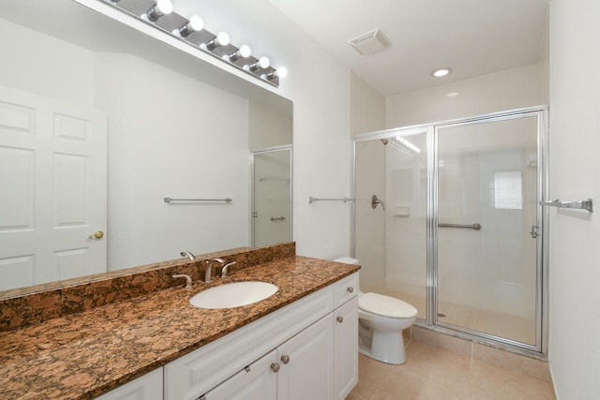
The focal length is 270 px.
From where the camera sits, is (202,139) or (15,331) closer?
(15,331)

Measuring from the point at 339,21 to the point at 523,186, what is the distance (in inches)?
76.0

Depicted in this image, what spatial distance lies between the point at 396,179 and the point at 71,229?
8.35 ft

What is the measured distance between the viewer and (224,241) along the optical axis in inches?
60.1

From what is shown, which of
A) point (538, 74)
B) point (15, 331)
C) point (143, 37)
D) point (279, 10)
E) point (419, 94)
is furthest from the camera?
point (419, 94)

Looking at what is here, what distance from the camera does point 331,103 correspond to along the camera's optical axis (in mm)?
2430

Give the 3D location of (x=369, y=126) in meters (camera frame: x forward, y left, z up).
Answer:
(3.03, -0.78, 0.82)

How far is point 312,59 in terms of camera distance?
2.20 meters

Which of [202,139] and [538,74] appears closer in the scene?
[202,139]

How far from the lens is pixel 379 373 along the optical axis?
1918mm

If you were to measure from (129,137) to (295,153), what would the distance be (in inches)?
43.6

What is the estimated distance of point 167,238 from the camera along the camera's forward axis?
4.19 feet

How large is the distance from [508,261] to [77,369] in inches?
111

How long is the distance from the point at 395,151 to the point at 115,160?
92.8 inches

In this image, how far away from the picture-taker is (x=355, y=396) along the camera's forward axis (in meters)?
1.69

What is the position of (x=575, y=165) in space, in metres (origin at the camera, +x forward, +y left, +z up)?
(1.15, -1.17, 0.15)

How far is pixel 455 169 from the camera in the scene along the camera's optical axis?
251cm

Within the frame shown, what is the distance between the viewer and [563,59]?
53.4 inches

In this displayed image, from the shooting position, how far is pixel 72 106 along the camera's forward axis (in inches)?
38.1

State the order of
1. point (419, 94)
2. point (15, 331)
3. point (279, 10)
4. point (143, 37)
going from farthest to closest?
point (419, 94) > point (279, 10) > point (143, 37) > point (15, 331)

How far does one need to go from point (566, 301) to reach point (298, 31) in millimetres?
2317

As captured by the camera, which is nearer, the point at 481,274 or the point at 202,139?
the point at 202,139

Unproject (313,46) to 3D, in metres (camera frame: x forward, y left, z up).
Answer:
(2.21, -0.11, 1.25)
